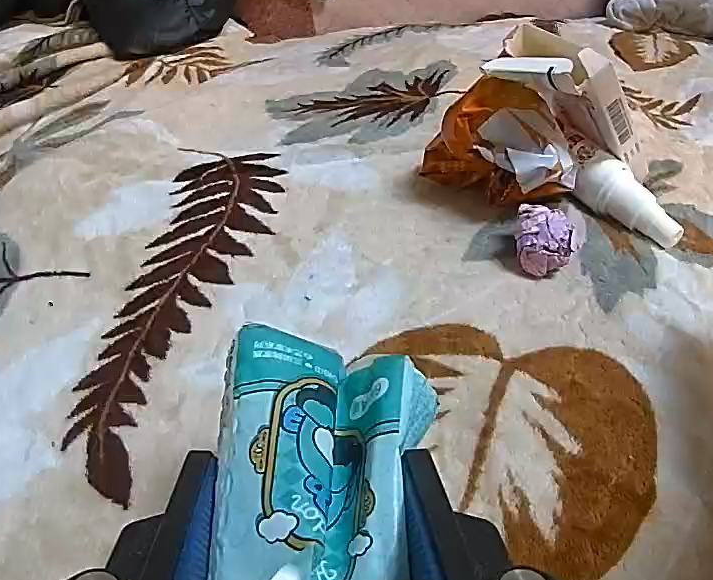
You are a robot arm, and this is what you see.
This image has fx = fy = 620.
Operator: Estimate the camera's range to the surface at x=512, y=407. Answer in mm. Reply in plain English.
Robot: The distance between the lens and the surface at x=512, y=407 is 194 mm.
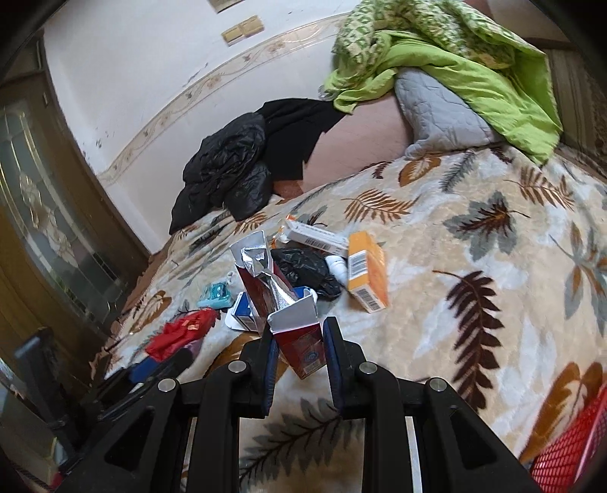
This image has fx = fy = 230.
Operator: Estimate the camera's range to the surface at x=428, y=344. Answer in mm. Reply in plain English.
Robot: The distance between the lens and the surface at x=428, y=344 is 182 mm.
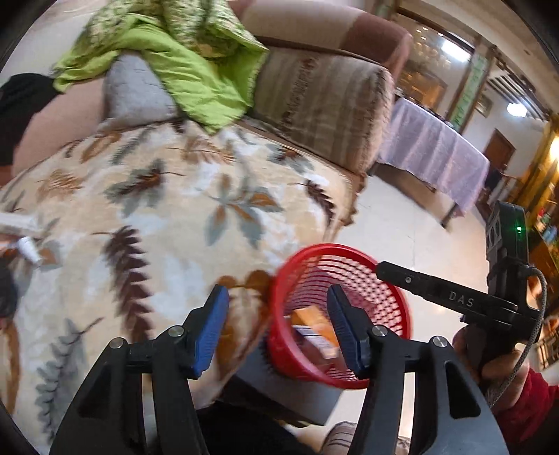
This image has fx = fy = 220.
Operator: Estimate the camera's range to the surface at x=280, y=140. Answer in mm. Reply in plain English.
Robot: The distance between the lens and the surface at x=280, y=140 is 591 mm.
